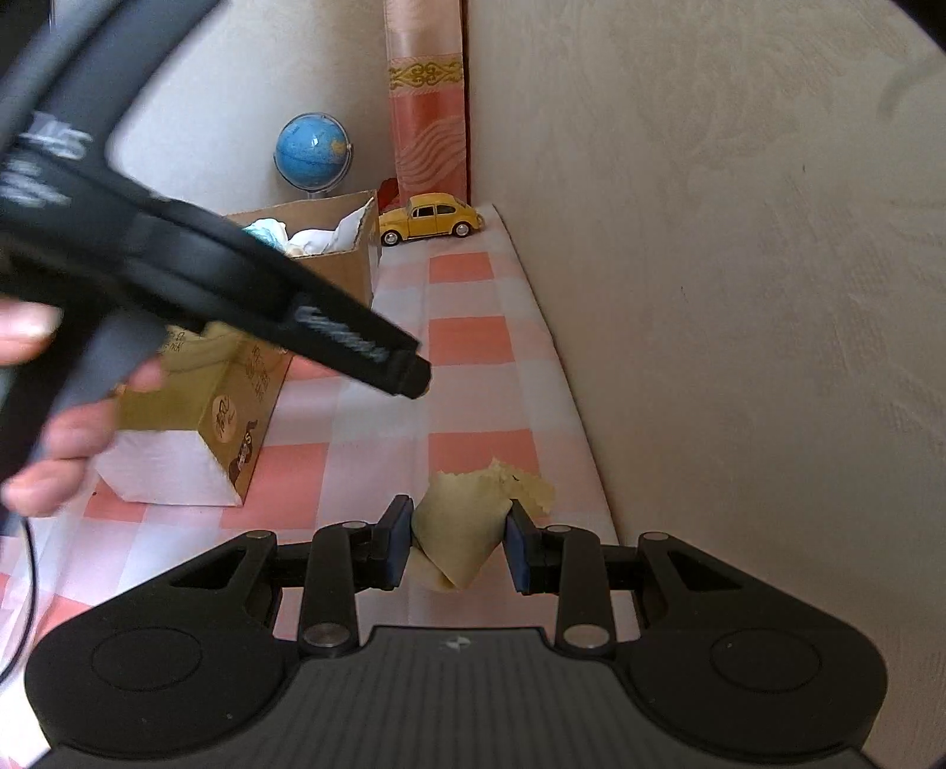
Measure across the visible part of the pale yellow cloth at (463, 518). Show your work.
True size ~ 4.8 cm
Endpoints: (413, 559), (524, 471)
Size in the image = sqrt((524 - 413)**2 + (559 - 471)**2) = 142 px
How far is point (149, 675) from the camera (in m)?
0.04
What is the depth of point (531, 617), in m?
0.16
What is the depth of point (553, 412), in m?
0.25
